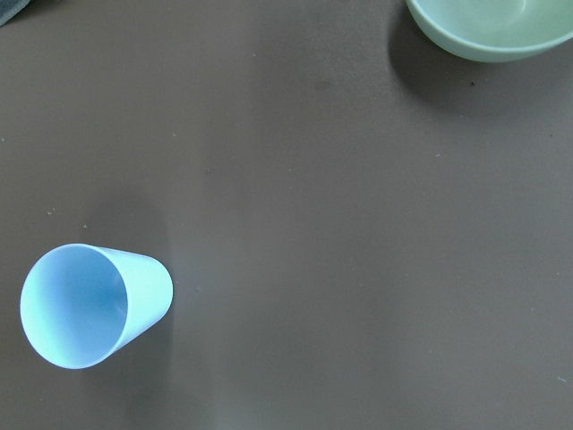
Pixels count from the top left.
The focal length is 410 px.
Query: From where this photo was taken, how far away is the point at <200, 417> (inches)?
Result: The depth is 12.7 inches.
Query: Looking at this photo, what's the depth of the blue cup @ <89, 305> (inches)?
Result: 12.4 inches.
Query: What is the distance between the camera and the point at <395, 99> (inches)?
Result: I'd estimate 12.3 inches.
